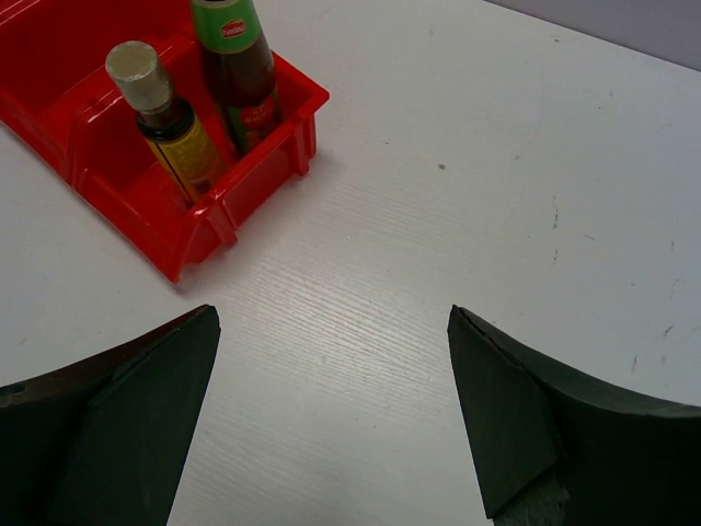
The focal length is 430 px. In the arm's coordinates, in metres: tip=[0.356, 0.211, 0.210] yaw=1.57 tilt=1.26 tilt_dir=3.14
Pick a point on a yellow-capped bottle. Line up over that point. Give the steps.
Yellow-capped bottle: pixel (175, 132)
Spot straight below the gripper: (335, 383)
Gap right in the picture ≈ -0.105 m
Gap up in the picture ≈ 0.142 m
Picture right, in the arm's axes = (cos(yaw), sin(yaw)) = (cos(1.57), sin(1.57)) = (0.001, 1.000)
Picture up, in the arm's axes = (-sin(yaw), cos(yaw)) = (-1.000, 0.001)
Move = gap right × picture right + gap up × picture up = -0.105 × (0.001, 1.000) + 0.142 × (-1.000, 0.001) = (-0.142, -0.105) m
Target = tip + move = (0.356, 0.211) + (-0.142, -0.105) = (0.214, 0.106) m
Distance to move = √((-0.142)² + (-0.105)²) = 0.177 m
Lined up already (within 0.02 m)? 0.177 ≥ 0.02, so no
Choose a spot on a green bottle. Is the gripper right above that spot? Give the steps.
Green bottle: pixel (241, 66)
Spot straight below the gripper: (335, 383)
Gap right in the picture ≈ -0.065 m
Gap up in the picture ≈ 0.186 m
Picture right, in the arm's axes = (cos(yaw), sin(yaw)) = (cos(1.57), sin(1.57)) = (0.001, 1.000)
Picture up, in the arm's axes = (-sin(yaw), cos(yaw)) = (-1.000, 0.001)
Move = gap right × picture right + gap up × picture up = -0.065 × (0.001, 1.000) + 0.186 × (-1.000, 0.001) = (-0.186, -0.065) m
Target = tip + move = (0.356, 0.211) + (-0.186, -0.065) = (0.170, 0.146) m
Distance to move = √((-0.186)² + (-0.065)²) = 0.197 m
Lined up (within 0.02 m)? 0.197 ≥ 0.02, so no
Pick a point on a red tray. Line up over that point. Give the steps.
Red tray: pixel (257, 181)
Spot straight below the gripper: (335, 383)
Gap right in the picture ≈ -0.063 m
Gap up in the picture ≈ 0.145 m
Picture right, in the arm's axes = (cos(yaw), sin(yaw)) = (cos(1.57), sin(1.57)) = (0.001, 1.000)
Picture up, in the arm's axes = (-sin(yaw), cos(yaw)) = (-1.000, 0.001)
Move = gap right × picture right + gap up × picture up = -0.063 × (0.001, 1.000) + 0.145 × (-1.000, 0.001) = (-0.145, -0.063) m
Target = tip + move = (0.356, 0.211) + (-0.145, -0.063) = (0.211, 0.148) m
Distance to move = √((-0.145)² + (-0.063)²) = 0.158 m
Lined up already (within 0.02 m)? 0.158 ≥ 0.02, so no
